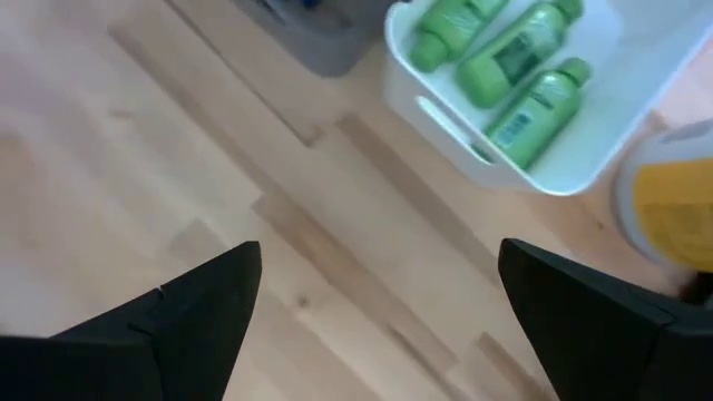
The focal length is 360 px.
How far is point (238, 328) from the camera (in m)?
0.09
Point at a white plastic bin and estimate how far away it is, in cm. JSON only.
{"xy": [640, 38], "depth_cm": 26.6}
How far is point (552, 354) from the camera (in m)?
0.09
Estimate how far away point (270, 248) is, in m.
0.25
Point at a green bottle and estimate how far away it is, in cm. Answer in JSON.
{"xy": [530, 40], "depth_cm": 24.3}
